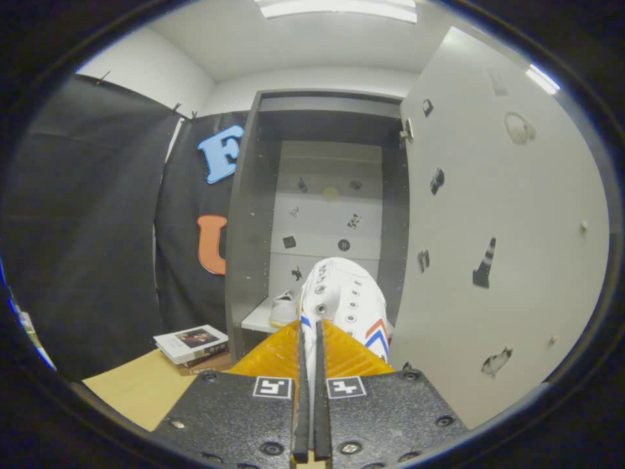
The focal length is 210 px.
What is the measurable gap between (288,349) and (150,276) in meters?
1.130

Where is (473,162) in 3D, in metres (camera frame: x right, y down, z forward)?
(0.187, -0.098, 0.182)

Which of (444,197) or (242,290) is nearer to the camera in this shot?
(444,197)

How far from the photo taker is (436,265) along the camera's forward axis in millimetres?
270

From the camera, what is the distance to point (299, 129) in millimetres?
569

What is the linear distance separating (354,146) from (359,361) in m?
0.754

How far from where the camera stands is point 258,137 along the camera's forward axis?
1.508 feet

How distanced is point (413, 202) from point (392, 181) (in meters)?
0.202

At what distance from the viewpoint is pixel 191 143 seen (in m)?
0.981

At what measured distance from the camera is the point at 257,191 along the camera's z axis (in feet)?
1.641

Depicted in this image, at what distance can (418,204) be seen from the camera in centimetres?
35.1

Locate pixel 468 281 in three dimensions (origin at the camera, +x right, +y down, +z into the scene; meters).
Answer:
(0.177, 0.058, 0.189)

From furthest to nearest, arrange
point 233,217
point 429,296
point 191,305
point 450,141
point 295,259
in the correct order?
point 191,305
point 295,259
point 233,217
point 429,296
point 450,141

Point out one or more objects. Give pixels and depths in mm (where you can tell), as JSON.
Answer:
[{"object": "white shoe", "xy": [349, 293]}, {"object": "shelf", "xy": [258, 319], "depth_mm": 454}, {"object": "shoe cabinet", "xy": [248, 215], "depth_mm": 457}]

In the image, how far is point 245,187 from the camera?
16.70 inches

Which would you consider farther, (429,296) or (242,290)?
(242,290)

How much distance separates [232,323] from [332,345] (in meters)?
0.349

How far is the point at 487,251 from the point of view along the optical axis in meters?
0.162
